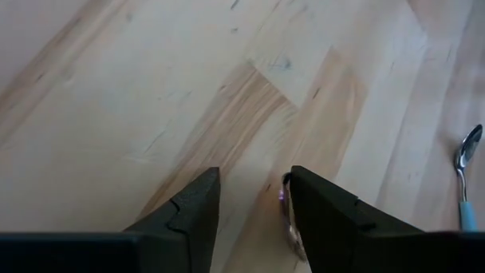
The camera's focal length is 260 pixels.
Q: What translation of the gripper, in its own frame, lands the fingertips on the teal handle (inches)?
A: right: 7.5 in / down: 3.5 in / forward: 3.2 in
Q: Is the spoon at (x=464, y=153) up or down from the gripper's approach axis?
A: down
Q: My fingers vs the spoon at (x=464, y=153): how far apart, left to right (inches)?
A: right: 7.4 in
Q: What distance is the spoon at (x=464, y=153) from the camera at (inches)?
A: around 8.6 in
